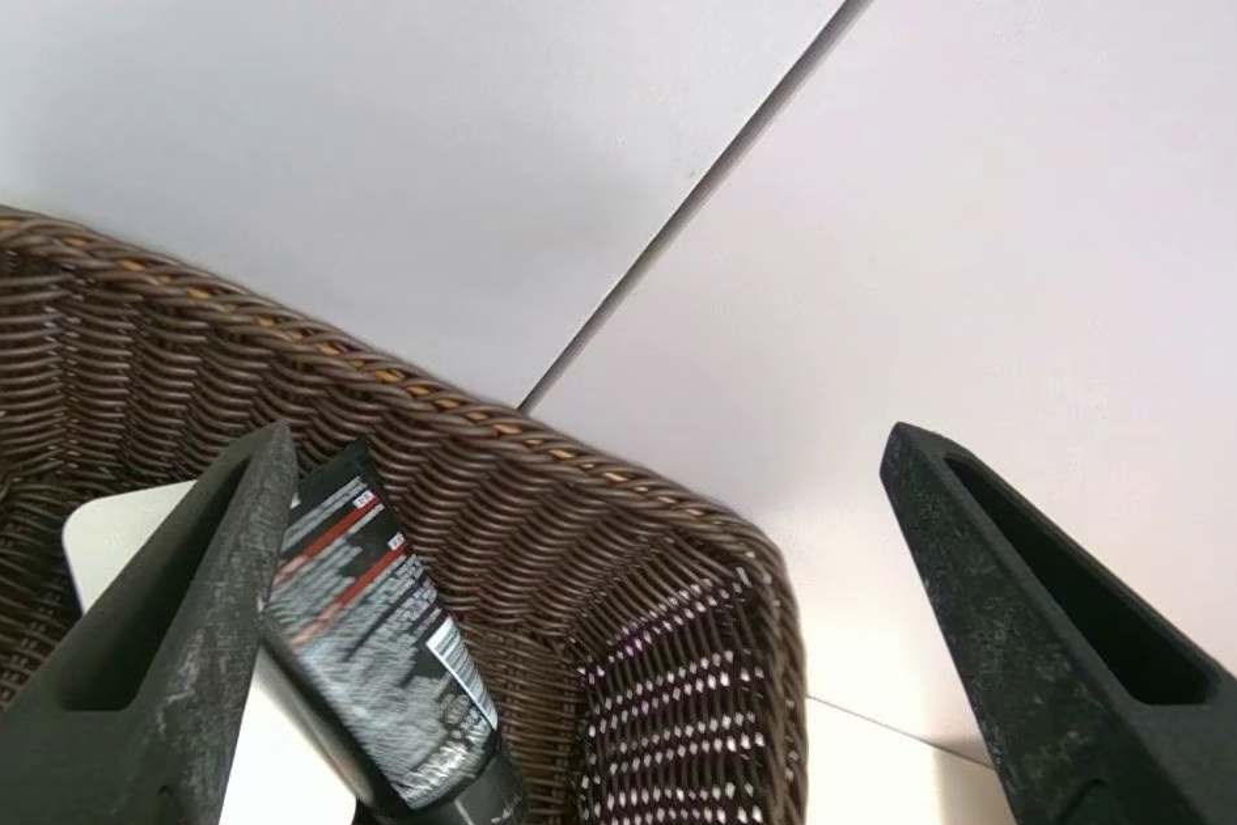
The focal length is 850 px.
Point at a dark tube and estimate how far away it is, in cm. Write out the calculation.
Pixel: (385, 655)
Opposite edges: (296, 715), (459, 635)
Span in the image = sqrt((459 - 296)**2 + (715 - 635)**2) = 182 px
Actual span ~ 5.7 cm
Depth = focal length * actual span / span in the image = 850 * 5.7 / 182 = 26.6 cm
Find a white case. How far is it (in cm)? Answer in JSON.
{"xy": [274, 786], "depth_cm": 24.8}
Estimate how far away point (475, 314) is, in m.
0.256
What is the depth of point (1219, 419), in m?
0.231
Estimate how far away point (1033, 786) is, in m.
0.090
